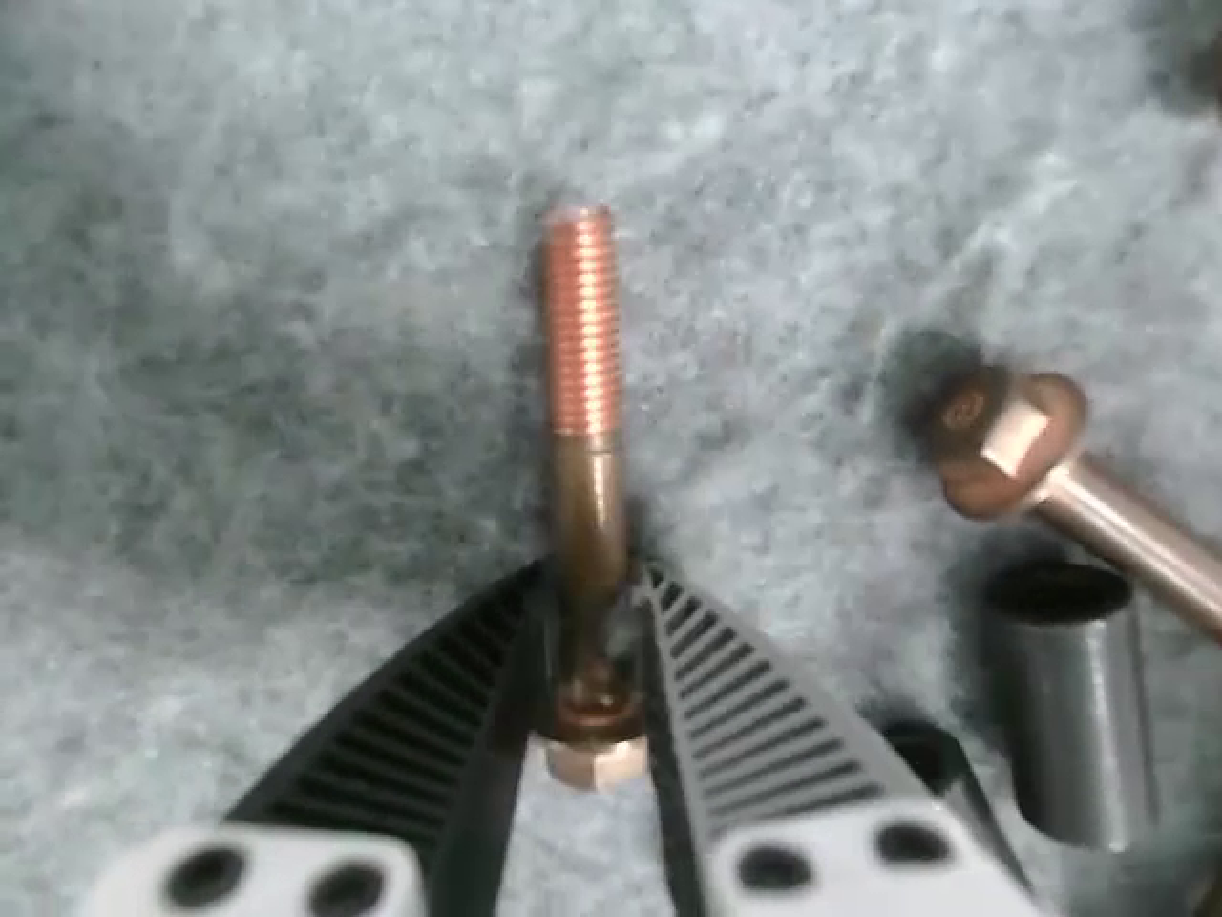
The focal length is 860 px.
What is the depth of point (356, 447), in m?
0.111
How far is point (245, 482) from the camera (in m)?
0.113
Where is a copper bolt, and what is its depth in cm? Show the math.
Location: (596, 679)
Edge pixels: (571, 210), (599, 742)
Apparent size = √((599 - 571)² + (742 - 210)²) = 533 px
Real size ≈ 7.0 cm
Depth = focal length · real size / apparent size = 860 · 7.0 / 533 = 11.3 cm
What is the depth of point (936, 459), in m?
0.108
